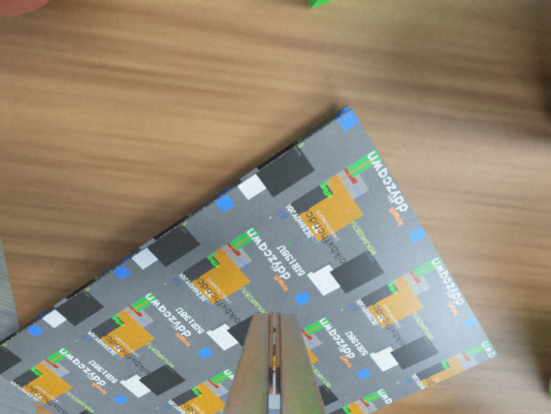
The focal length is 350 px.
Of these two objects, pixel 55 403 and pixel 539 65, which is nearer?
pixel 539 65

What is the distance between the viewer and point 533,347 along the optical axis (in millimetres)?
178

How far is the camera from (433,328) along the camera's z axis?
0.161 meters

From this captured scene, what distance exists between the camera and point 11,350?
0.166m

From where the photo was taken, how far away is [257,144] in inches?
5.38

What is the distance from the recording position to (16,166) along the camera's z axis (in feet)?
0.459

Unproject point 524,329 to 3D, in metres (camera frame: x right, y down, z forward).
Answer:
(0.123, 0.061, 0.174)

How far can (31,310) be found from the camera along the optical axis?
0.552 feet

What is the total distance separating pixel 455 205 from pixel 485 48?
0.196 feet

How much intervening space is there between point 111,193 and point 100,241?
2.4cm

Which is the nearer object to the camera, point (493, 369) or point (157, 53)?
point (157, 53)

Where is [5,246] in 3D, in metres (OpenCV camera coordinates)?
(-0.118, 0.017, 0.154)

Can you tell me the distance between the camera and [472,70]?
0.414 ft

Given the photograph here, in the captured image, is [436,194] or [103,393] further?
[103,393]

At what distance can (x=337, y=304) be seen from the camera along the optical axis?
15.6 centimetres

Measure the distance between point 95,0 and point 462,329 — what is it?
0.197 metres

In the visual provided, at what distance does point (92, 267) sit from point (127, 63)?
0.090m
